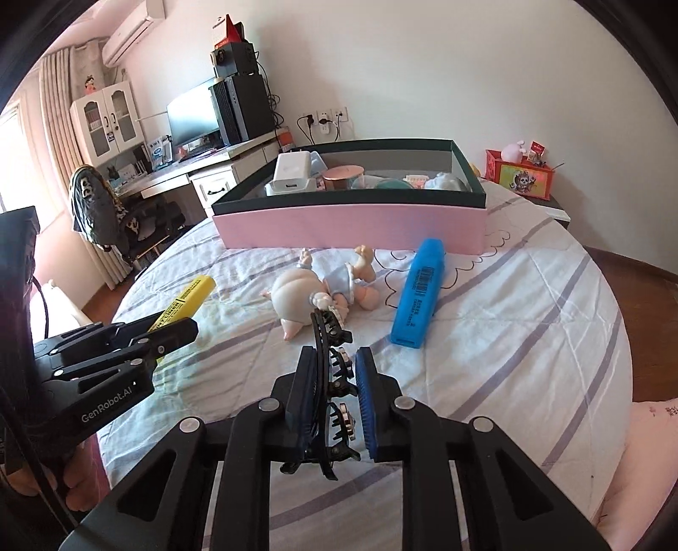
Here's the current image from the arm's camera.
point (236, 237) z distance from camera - 28.1 centimetres.
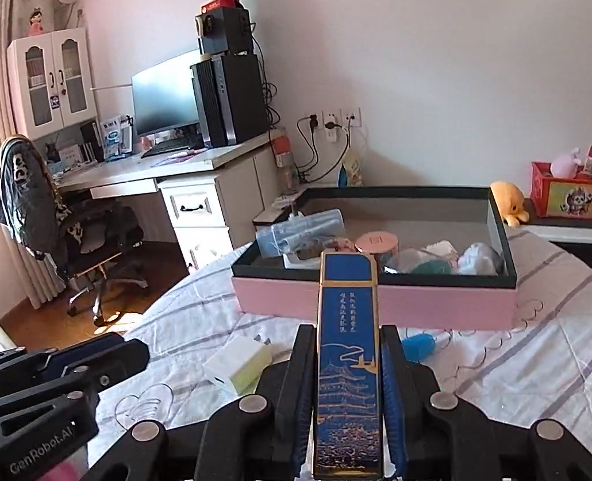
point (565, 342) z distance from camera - 23.4 centimetres.
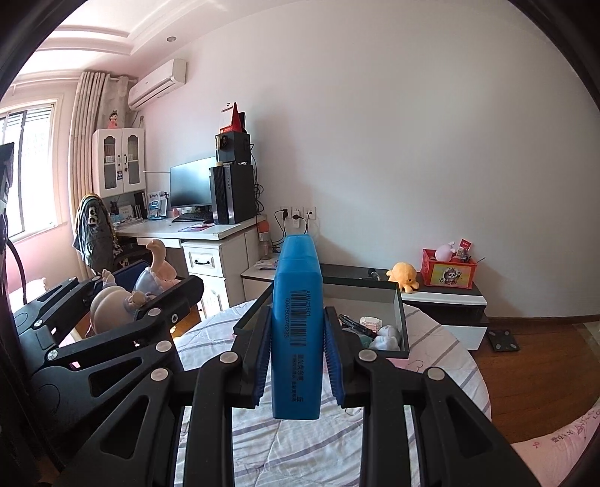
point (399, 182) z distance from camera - 127.2 centimetres.
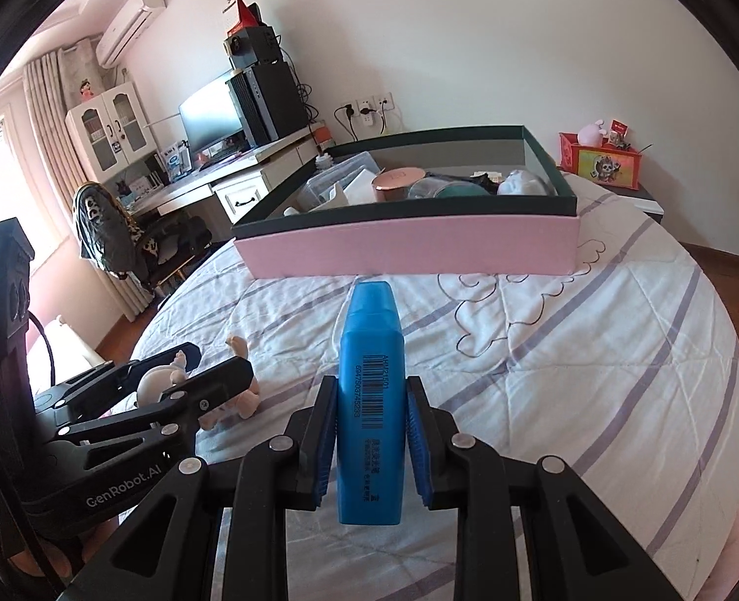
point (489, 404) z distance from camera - 13.2 centimetres.
